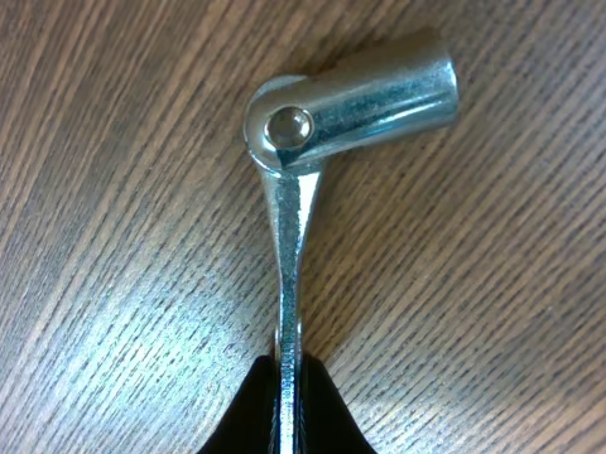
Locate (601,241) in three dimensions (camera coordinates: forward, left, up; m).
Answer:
(0.084, -0.060, -0.003)

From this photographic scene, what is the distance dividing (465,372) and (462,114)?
0.057 m

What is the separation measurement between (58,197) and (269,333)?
5.9 cm

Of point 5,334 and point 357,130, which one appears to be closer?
point 357,130

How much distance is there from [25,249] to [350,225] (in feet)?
0.263

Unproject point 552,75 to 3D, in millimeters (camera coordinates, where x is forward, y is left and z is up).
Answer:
(77, -46, 28)

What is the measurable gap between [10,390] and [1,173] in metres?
0.062

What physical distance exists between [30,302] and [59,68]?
5.9 cm

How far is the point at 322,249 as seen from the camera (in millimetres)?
90

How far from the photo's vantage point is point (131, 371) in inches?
4.12

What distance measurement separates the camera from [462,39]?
0.077 metres

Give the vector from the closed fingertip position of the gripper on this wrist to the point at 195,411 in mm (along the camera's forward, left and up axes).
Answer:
(11, 24, -14)

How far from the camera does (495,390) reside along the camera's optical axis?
3.73 inches

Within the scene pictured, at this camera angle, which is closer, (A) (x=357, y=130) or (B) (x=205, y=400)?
(A) (x=357, y=130)

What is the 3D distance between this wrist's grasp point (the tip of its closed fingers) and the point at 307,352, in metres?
0.007

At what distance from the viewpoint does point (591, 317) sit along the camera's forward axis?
0.288ft

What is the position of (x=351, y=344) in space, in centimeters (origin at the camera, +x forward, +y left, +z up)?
(9.6, -1.1, -2.7)

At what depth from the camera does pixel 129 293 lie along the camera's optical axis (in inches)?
3.89

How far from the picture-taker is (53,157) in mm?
92

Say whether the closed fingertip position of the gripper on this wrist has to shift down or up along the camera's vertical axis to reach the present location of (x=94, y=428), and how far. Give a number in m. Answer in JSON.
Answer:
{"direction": "down", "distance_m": 0.022}

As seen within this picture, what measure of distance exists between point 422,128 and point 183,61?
0.050 m

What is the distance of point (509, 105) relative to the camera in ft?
0.259

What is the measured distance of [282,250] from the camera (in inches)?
3.44

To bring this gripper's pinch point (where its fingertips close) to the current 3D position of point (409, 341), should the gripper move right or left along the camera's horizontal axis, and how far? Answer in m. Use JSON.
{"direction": "right", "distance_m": 0.028}
